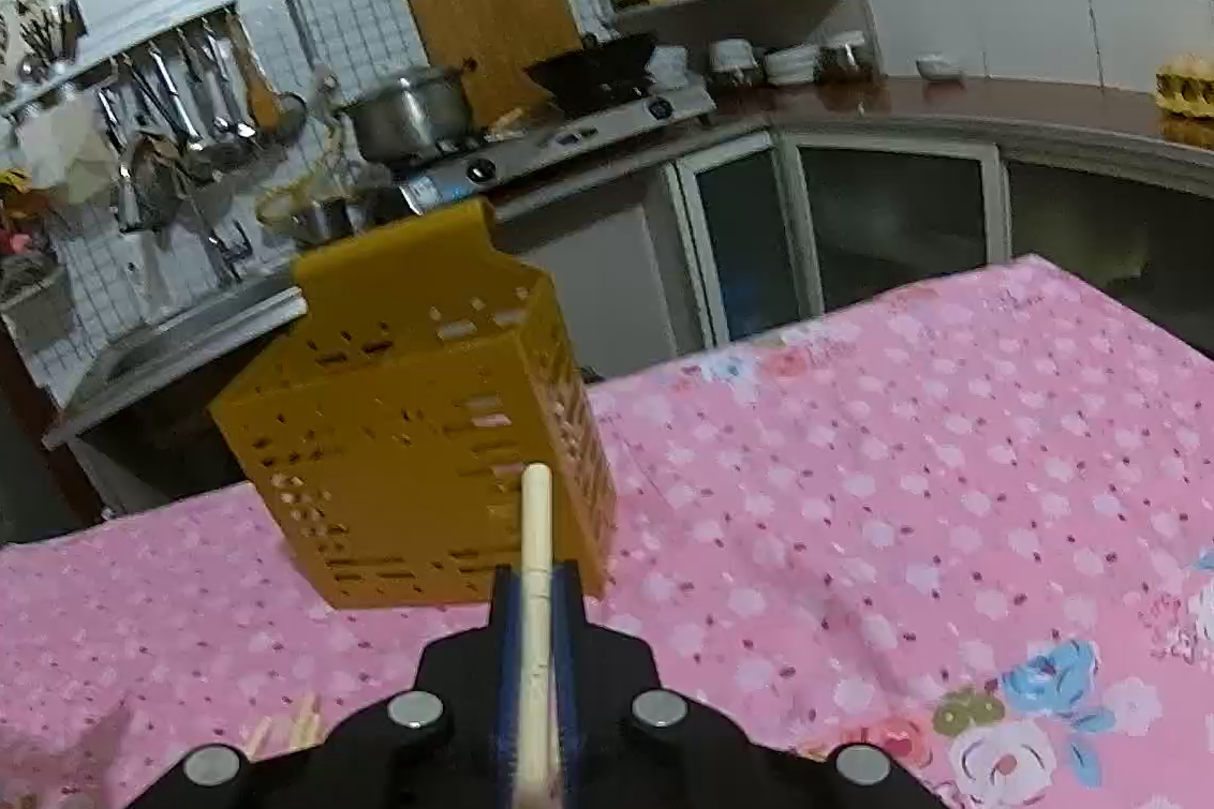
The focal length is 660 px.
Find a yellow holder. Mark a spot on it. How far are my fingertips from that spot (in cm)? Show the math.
Where the fingertips would meet: pixel (536, 591), depth ≈ 12.9 cm
Yellow holder: pixel (413, 455), depth ≈ 26.5 cm
Forward = object depth − fingertip depth = 26.5 − 12.9 = 13.6 cm
Right of the fingertips ≈ -4.9 cm
Down from the fingertips ≈ -1.7 cm
Distance = √(forward² + right² + down²) = √(13.6² + (-4.9)² + (-1.7)²) = 14.6 cm
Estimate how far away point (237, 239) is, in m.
1.281
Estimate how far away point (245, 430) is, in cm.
27.7
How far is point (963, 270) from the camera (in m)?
1.038
